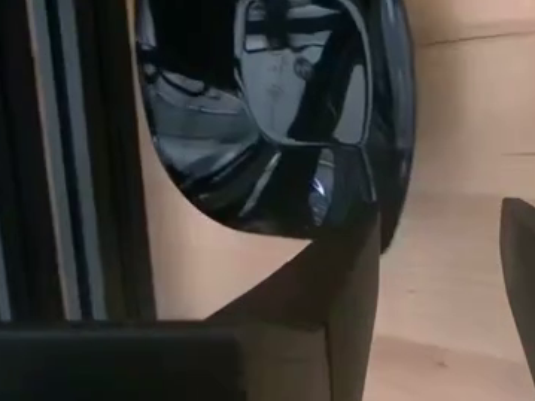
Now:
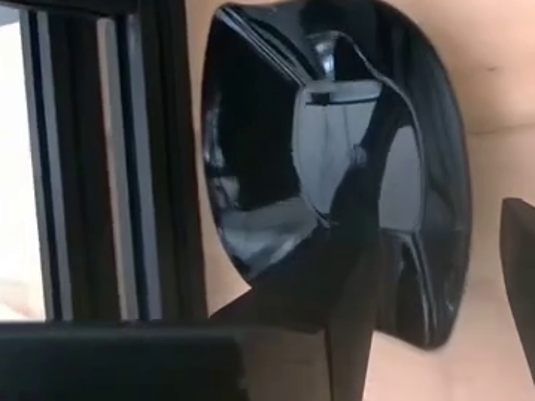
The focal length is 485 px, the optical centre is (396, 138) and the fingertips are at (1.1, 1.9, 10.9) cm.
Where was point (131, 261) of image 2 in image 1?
[64, 188]
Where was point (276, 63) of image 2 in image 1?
out of view
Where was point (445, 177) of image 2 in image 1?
[391, 92]
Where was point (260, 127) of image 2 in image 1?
[199, 35]
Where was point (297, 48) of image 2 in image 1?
out of view
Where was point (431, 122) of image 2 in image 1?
[379, 36]
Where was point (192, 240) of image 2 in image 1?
[131, 164]
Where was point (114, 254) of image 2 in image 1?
[46, 186]
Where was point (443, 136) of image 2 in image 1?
[391, 50]
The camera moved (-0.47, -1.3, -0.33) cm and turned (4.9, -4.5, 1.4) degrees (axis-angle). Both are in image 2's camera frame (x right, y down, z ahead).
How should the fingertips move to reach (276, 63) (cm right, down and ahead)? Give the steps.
Match in image 1: out of view, so can't triangulate
Depth ≈ 14.1 cm
Right of the camera = (x - centre x) * depth / focal length = (276 - 396) * 14.1 / 485 = -3.5 cm
Down from the camera = (y - centre y) * depth / focal length = (63 - 138) * 14.1 / 485 = -2.2 cm
From the fingertips = (right, down, depth) - fingertips = (-3.5, -2.2, 14.1) - (1.1, 1.9, 10.9) = (-4.6, -4.1, 3.2) cm
Between the fingers? no
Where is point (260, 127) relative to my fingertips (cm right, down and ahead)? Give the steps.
Match in image 1: (199, 35)
Lens distortion: small
With the camera's turn undone = (199, 35) rotated by (-4.9, 4.5, -1.4) degrees = (243, 84)
Parallax in y = 84 - 127 = -43 px
Pixels from centre = 84 - 138 = -54 px
Depth = (focal length * move down - pixels from centre * move ahead) / parallax = (485 * (-1.3) - (-54) * (-0.33)) / (-43) = (-630.5 - 17.82) / (-43) = -648.32 / (-43) = 15.1 cm
Right of the camera = (x - centre x) * depth / focal length = (260 - 396) * 15.1 / 485 = -4.2 cm
Down from the camera = (y - centre y) * depth / focal length = (127 - 138) * 15.1 / 485 = -0.3 cm
From the fingertips = (right, down, depth) - fingertips = (-4.2, -0.3, 15.1) - (1.1, 1.9, 10.9) = (-5.3, -2.2, 4.2) cm
Between the fingers? no
